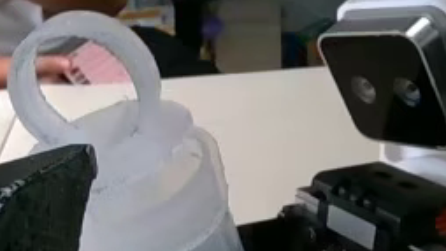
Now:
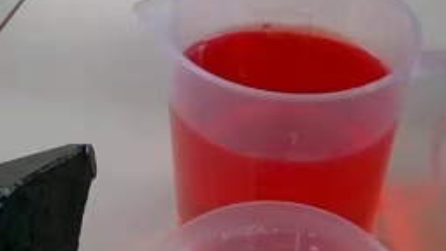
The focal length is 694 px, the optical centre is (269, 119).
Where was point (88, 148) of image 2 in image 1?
on the gripper
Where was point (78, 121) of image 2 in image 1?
out of view
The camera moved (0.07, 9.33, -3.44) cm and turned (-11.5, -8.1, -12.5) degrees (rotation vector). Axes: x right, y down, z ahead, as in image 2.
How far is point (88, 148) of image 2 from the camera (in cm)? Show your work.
In image 1: it moves with the camera, so can't triangulate
Depth ≈ 10.1 cm
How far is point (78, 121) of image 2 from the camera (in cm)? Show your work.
In image 1: out of view, so can't triangulate
Depth ≈ 34.5 cm
